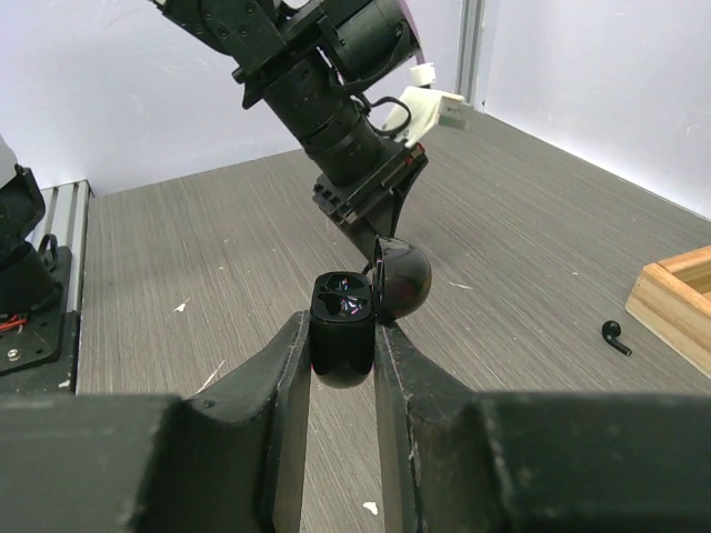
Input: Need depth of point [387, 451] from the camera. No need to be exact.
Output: 10 centimetres
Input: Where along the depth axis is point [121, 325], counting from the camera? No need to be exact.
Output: 43 centimetres
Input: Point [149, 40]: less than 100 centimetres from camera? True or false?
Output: true
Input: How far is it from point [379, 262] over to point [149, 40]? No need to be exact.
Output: 67 centimetres
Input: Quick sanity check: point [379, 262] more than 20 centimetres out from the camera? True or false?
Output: false
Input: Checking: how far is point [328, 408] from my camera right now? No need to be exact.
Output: 35 centimetres
